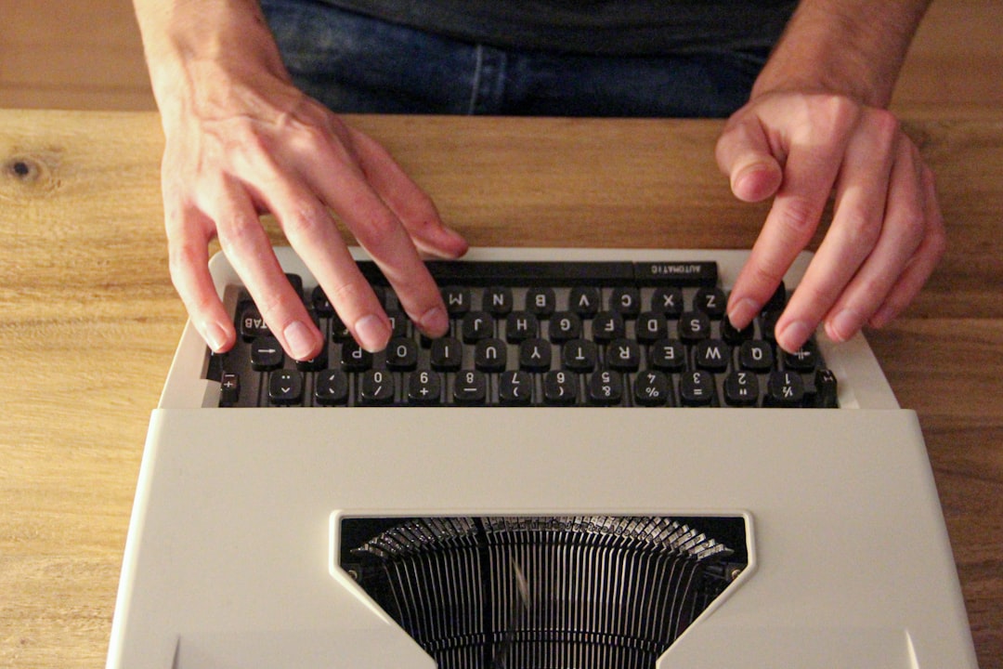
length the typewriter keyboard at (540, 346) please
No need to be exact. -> 25 cm
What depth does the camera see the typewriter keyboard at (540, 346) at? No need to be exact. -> 57 cm
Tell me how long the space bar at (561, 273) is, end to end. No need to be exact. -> 15 cm
